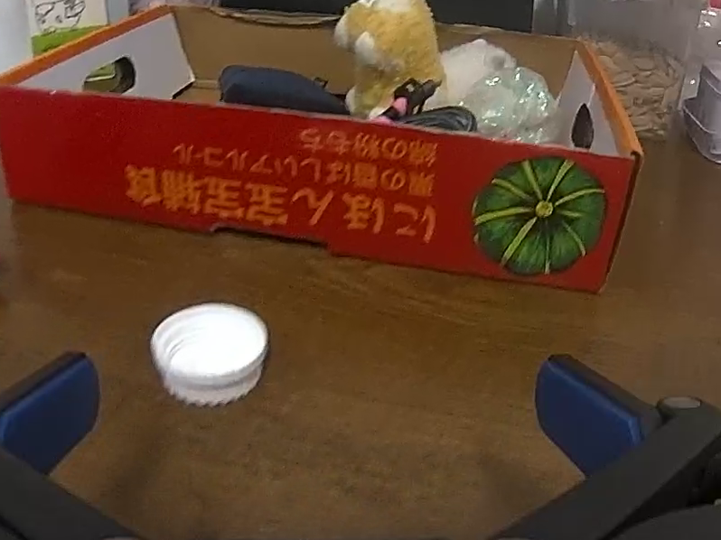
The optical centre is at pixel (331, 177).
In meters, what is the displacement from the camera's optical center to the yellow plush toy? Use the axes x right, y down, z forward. (0.041, -0.099, 0.384)
